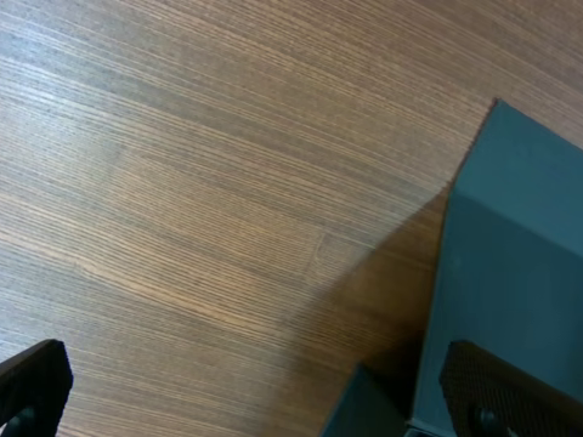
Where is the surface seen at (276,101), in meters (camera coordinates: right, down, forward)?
(-0.012, -0.085, 0.288)

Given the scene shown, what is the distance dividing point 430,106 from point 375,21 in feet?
0.250

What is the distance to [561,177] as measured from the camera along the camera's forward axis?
348 mm

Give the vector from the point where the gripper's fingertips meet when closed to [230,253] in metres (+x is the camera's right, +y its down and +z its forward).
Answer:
(-0.038, -0.008, 0.204)

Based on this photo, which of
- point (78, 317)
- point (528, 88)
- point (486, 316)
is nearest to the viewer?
point (78, 317)

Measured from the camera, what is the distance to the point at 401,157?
0.315m

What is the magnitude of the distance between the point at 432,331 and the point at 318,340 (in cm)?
9.0

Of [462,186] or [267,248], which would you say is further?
[462,186]

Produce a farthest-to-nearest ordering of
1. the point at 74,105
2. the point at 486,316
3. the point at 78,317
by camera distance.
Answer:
the point at 486,316
the point at 78,317
the point at 74,105

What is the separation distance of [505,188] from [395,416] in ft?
0.664

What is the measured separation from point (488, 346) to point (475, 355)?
245 mm

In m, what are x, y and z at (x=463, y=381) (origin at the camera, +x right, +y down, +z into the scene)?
(0.038, 0.036, 0.090)

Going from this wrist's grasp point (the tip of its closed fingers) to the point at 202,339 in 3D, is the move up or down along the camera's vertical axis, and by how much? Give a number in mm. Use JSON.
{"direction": "down", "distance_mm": 61}

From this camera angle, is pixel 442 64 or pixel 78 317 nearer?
pixel 78 317

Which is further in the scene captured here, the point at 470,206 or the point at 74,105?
the point at 470,206

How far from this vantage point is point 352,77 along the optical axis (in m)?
0.297

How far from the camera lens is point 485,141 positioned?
0.328 metres

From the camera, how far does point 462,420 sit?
0.297 ft

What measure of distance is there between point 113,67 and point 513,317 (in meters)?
0.348

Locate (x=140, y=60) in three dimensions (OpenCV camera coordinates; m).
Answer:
(-0.104, -0.109, 0.263)

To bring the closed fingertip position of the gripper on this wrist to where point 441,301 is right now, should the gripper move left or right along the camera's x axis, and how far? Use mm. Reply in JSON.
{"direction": "right", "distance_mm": 116}

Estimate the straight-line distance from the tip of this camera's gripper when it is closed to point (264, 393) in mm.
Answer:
255

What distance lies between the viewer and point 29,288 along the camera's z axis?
27.1cm

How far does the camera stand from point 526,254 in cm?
34.3

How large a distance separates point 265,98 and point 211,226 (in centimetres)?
10.1

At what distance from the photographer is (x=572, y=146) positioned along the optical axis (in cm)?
34.6

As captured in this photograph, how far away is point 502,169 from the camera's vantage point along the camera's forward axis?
0.335 metres
